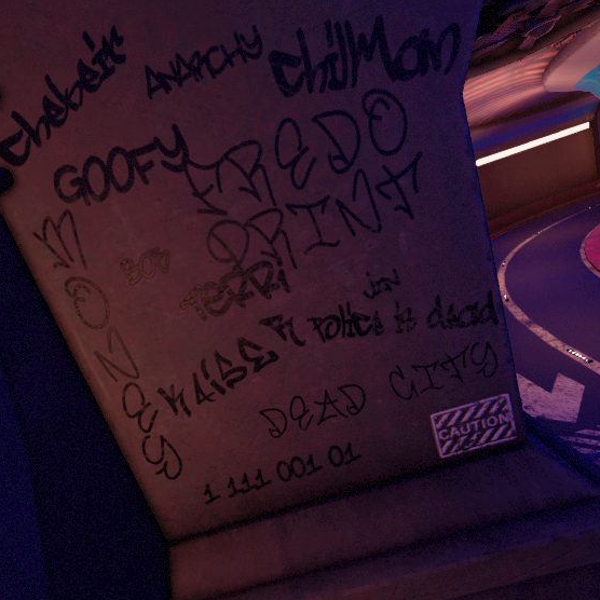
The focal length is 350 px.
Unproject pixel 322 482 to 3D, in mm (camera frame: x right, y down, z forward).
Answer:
(262, 2214, 4078)

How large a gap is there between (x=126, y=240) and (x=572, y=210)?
161 feet

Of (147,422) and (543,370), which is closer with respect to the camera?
(147,422)

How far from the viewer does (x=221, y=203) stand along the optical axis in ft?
11.3

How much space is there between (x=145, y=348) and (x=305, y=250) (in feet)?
6.66

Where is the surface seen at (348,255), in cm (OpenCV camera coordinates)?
(48, -45, 358)

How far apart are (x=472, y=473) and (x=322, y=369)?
216 cm

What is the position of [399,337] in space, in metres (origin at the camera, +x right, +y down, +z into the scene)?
(1.07, 0.41, 3.77)

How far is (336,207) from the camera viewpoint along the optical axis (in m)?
3.49

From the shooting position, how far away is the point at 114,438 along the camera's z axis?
385cm

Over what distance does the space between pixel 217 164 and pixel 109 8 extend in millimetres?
1557

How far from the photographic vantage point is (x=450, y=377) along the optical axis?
3.89 meters

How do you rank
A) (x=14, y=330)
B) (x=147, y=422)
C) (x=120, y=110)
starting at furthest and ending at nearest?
1. (x=147, y=422)
2. (x=120, y=110)
3. (x=14, y=330)

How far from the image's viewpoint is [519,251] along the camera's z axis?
30.5 metres

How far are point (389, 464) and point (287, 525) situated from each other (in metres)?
1.43

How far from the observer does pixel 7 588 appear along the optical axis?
2.01 m

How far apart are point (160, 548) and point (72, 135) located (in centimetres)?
466

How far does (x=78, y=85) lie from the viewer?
10.4 ft

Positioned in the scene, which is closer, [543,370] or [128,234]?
[128,234]

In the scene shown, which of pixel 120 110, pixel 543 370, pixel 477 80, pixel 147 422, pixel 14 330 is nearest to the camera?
pixel 14 330

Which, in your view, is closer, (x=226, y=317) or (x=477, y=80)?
(x=226, y=317)

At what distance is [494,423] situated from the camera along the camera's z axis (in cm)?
402

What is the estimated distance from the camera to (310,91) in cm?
329
